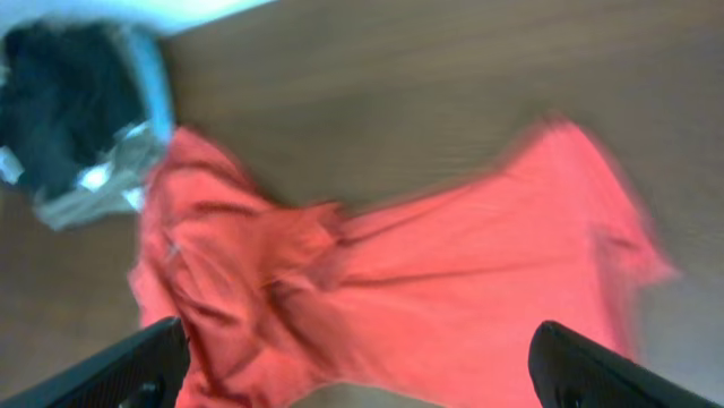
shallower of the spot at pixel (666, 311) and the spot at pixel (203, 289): spot at pixel (666, 311)
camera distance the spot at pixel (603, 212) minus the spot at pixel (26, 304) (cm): -36.9
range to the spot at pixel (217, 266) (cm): 40.9
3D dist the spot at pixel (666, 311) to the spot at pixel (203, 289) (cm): 43.6
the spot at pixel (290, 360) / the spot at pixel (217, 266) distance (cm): 13.2
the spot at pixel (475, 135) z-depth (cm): 33.8
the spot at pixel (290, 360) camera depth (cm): 36.3
